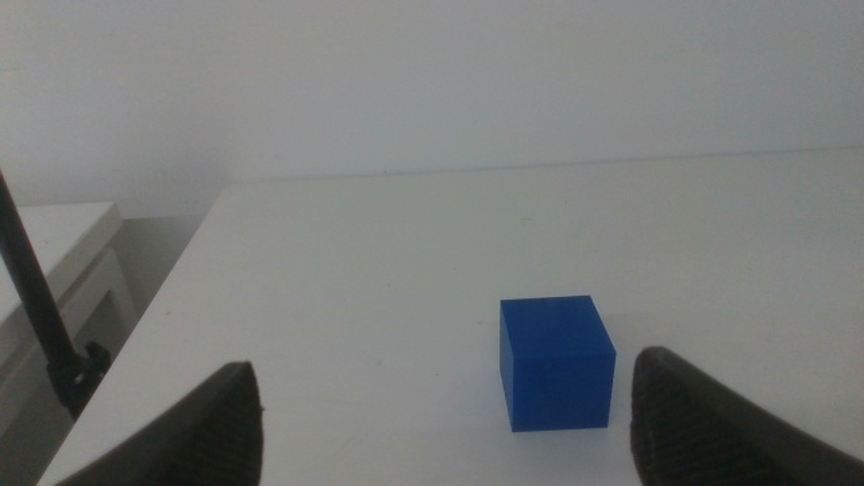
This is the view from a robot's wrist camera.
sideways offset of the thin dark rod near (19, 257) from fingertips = 0.265 m left
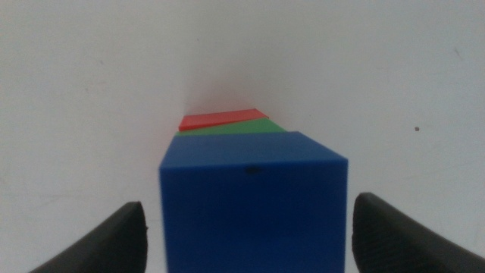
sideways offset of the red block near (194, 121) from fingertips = 0.034 m left
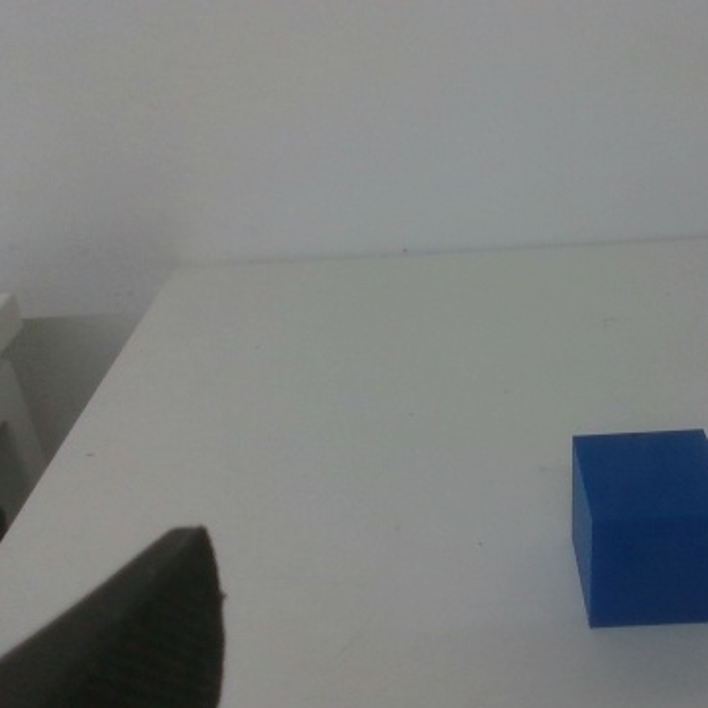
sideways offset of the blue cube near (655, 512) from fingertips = 0.058 m right
